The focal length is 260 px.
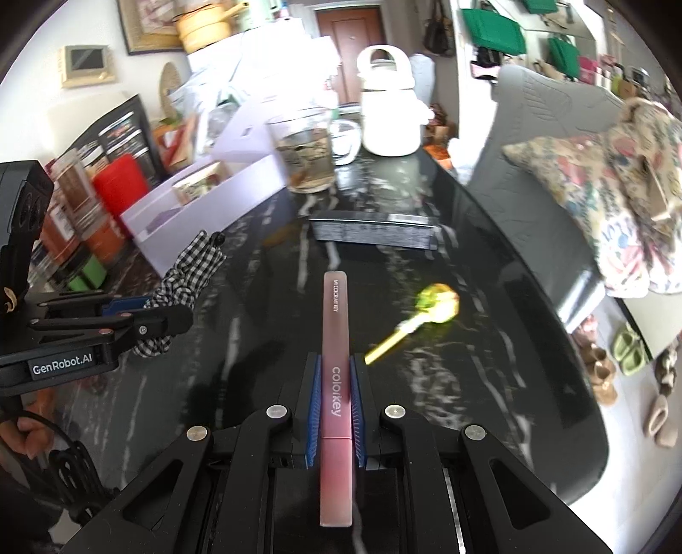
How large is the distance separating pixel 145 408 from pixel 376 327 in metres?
0.206

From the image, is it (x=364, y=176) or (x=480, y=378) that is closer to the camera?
(x=480, y=378)

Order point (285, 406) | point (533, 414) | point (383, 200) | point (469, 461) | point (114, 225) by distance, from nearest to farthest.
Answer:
point (469, 461), point (285, 406), point (533, 414), point (383, 200), point (114, 225)

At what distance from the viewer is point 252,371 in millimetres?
179

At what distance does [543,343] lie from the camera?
0.149 m

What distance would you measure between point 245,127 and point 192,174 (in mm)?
131

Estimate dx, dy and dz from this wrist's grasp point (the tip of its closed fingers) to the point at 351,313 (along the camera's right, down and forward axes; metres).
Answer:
(0.012, -0.020, 0.071)

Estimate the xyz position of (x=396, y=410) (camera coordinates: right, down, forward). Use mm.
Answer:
(19, 38, 75)

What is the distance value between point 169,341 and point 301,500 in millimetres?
130

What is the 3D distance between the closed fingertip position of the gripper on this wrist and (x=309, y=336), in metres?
0.066

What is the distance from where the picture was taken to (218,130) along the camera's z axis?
45.6cm

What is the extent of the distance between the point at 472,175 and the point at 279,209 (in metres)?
0.441

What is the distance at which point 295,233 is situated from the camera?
284 millimetres

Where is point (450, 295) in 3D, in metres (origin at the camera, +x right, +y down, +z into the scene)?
(0.077, 0.003, 0.163)

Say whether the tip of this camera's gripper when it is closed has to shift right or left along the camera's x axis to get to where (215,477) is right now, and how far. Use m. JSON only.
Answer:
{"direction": "left", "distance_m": 0.036}

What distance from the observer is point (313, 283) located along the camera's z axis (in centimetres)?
22.8

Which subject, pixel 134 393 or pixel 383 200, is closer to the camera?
pixel 134 393

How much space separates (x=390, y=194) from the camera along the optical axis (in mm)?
311

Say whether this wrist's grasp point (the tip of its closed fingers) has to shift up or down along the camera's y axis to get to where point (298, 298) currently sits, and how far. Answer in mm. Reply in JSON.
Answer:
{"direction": "up", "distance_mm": 30}

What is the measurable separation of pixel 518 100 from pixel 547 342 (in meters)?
0.477

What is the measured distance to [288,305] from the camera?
0.215 meters

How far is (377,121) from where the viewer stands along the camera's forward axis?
349mm

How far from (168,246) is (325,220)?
0.193 meters

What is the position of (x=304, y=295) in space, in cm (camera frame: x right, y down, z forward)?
(-2.6, 0.4, 22.0)

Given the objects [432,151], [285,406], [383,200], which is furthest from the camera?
[432,151]

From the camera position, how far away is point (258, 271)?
0.824ft

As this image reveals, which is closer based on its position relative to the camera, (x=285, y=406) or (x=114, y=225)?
(x=285, y=406)
